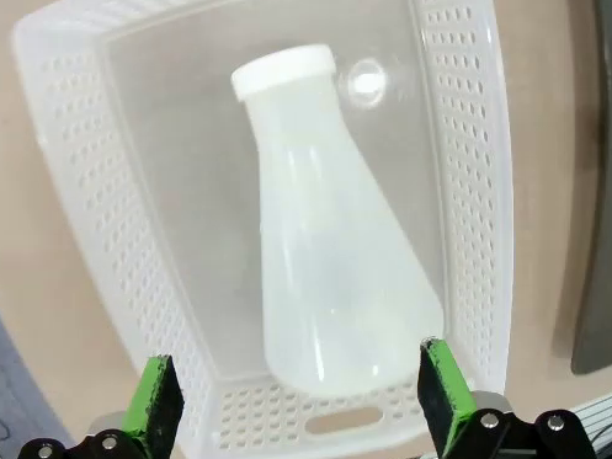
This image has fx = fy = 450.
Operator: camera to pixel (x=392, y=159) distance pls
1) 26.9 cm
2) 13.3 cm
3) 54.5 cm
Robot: 1
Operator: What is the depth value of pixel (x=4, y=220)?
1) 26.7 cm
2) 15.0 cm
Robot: 1
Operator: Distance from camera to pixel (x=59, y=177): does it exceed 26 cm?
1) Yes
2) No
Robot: 2
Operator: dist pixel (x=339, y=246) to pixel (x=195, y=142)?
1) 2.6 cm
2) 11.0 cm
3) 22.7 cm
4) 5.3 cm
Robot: 2
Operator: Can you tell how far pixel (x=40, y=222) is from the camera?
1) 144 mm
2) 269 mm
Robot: 2
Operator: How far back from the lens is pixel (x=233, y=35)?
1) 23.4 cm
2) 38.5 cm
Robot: 1
